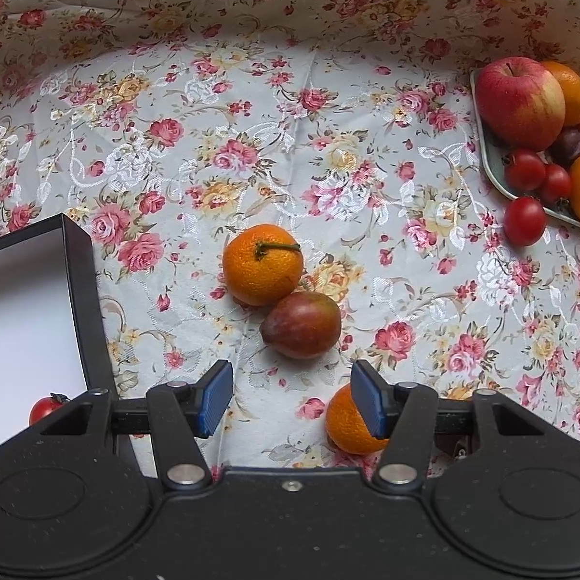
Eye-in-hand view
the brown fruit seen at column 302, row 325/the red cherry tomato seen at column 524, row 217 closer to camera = The brown fruit.
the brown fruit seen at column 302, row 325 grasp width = 36 mm.
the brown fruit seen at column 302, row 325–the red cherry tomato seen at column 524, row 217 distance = 170 mm.
